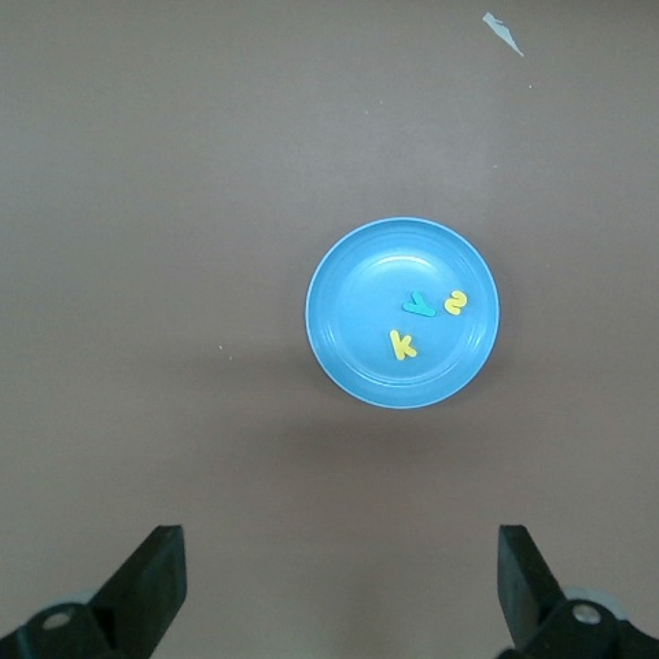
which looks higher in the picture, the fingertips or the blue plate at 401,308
The blue plate at 401,308 is higher in the picture.
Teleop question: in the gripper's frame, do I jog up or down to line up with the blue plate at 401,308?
Move the gripper up.
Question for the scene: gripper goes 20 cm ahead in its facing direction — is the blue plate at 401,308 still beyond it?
Yes.
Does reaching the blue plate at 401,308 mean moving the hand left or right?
For the blue plate at 401,308, it's right.
